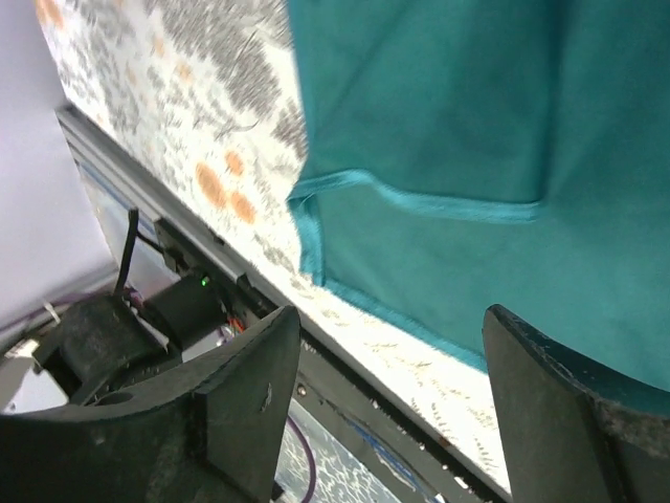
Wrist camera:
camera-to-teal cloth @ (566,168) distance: 0.165 meters
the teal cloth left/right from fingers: right by 0.064 meters
